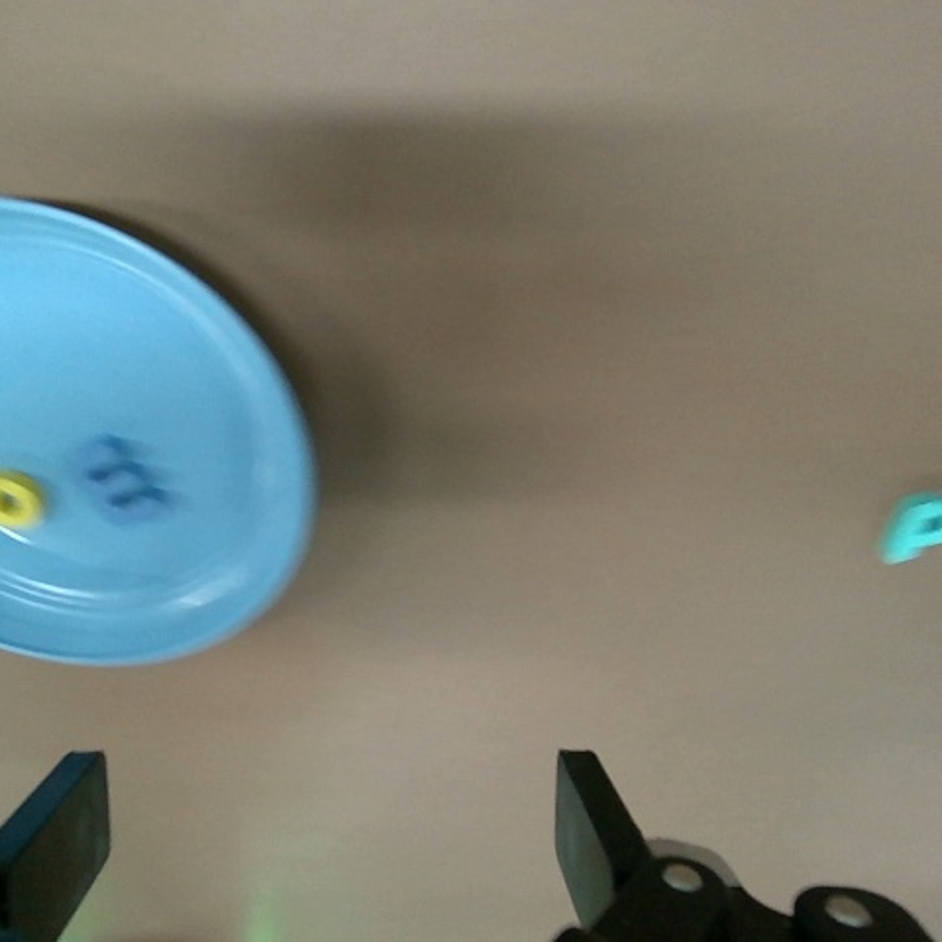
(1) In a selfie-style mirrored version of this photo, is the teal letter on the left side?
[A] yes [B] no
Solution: [A] yes
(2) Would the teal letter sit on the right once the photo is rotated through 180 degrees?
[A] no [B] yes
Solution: [A] no
